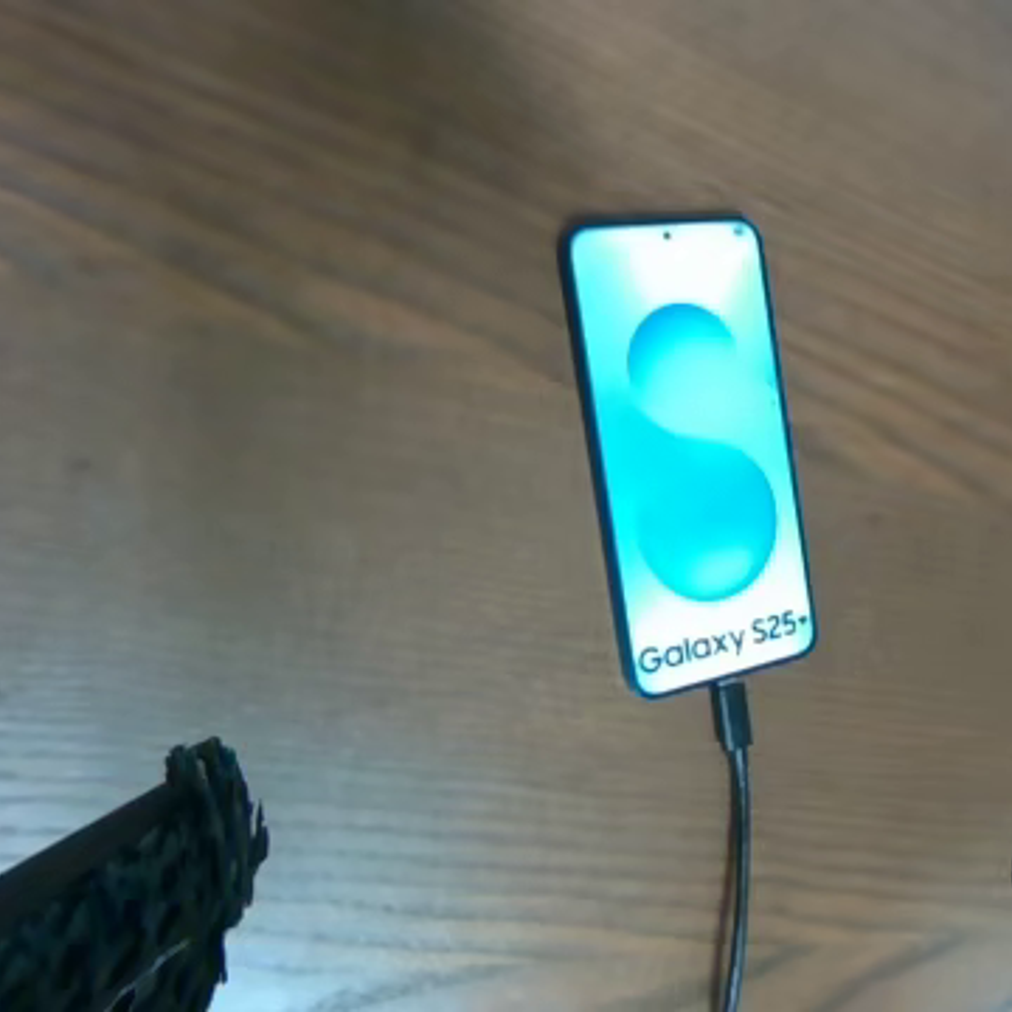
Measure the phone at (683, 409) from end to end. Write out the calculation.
Physical size ≈ 15.6 cm
Endpoints: (656, 219), (722, 676)
Apparent size = √((722 − 656)² + (676 − 219)²) = 462 px
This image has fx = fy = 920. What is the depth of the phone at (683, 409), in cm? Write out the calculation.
Distance = focal length × physical size / apparent size = 920 × 15.6 / 462 = 31.1 cm
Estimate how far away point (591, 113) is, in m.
0.30
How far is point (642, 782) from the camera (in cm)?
31.3
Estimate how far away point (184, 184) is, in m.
0.25
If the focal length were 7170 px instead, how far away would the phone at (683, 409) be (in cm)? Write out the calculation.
Distance = focal length × physical size / apparent size = 7170 × 15.6 / 462 = 242.1 cm
